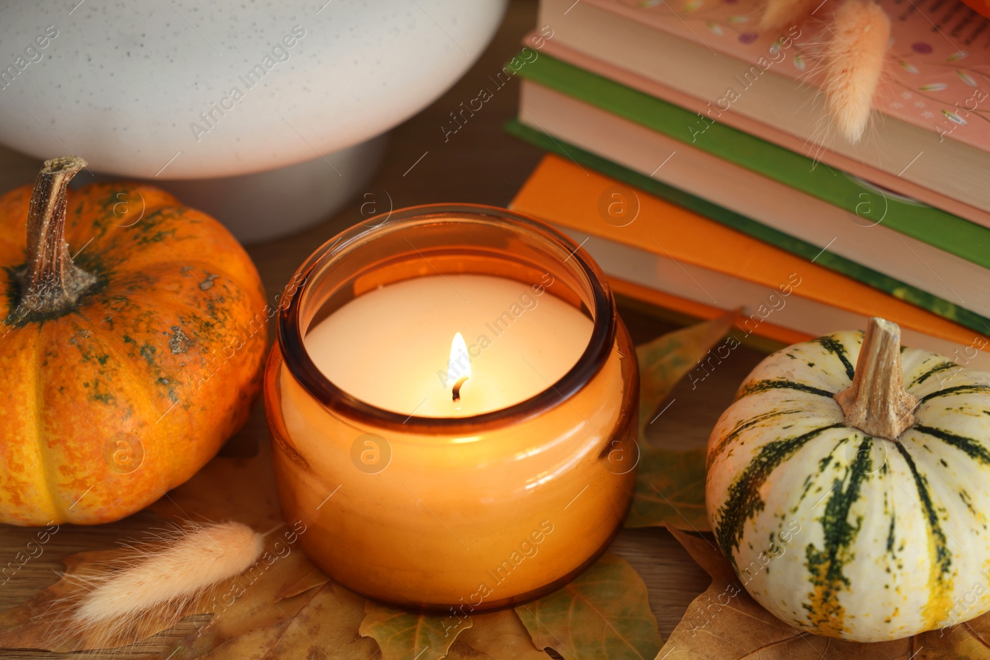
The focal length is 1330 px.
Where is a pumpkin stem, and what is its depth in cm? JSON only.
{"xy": [49, 244], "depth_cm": 34.8}
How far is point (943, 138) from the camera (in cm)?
35.1
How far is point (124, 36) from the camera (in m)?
0.353
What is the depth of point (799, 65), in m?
0.367
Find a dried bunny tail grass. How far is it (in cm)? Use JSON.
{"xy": [166, 576], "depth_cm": 33.7}
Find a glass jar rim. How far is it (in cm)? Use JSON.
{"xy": [443, 424], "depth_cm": 30.0}
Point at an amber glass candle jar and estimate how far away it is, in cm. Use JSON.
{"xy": [455, 466], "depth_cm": 30.9}
